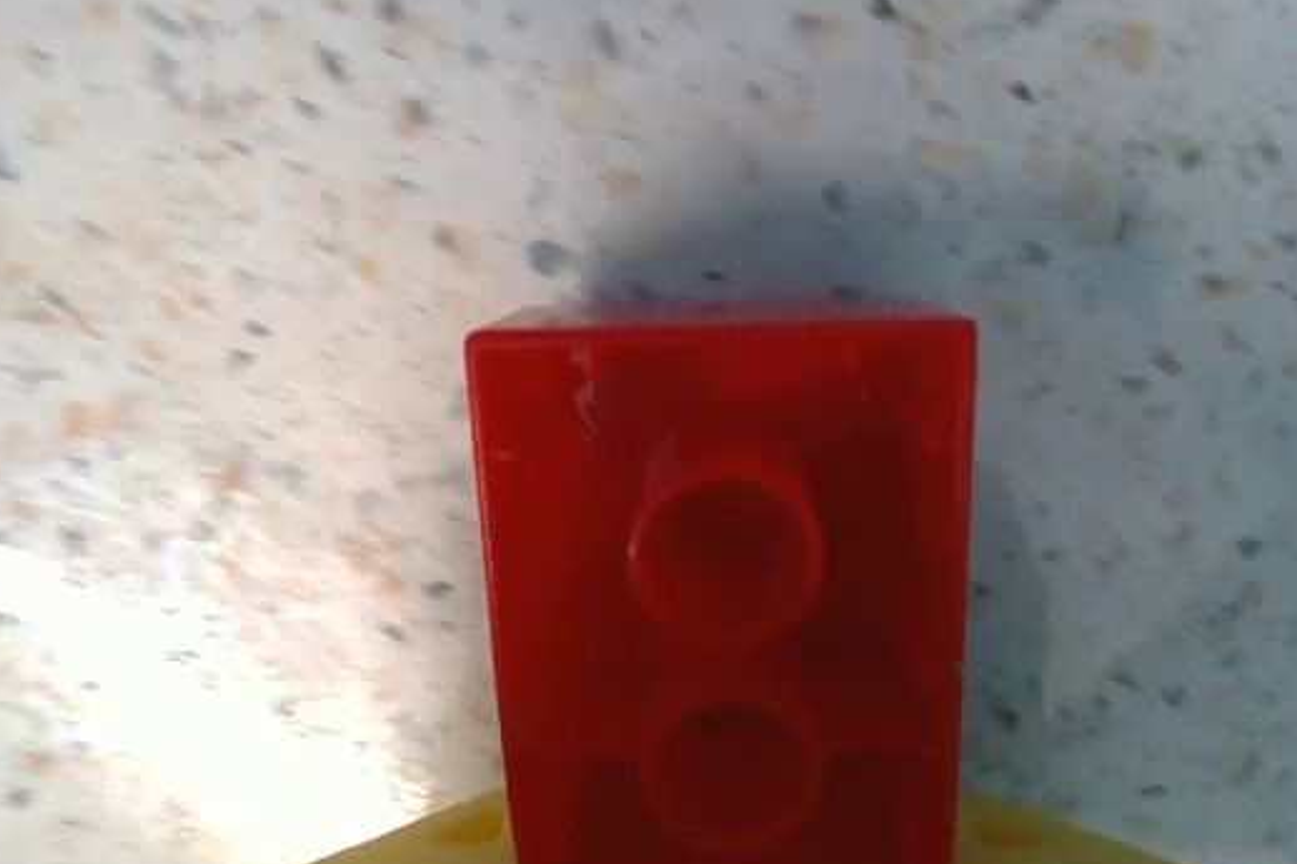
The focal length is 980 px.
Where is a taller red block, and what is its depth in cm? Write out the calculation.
Position in the image: (729, 492)
Edges: (499, 683), (960, 683)
Size in pixels = 960 - 499 = 461 px
True size ≈ 3.0 cm
Distance = focal length * true size / size in pixels = 980 * 3.0 / 461 = 6.4 cm
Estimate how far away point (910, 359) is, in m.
0.06
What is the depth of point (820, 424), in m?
0.06
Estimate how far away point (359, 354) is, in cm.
8.4
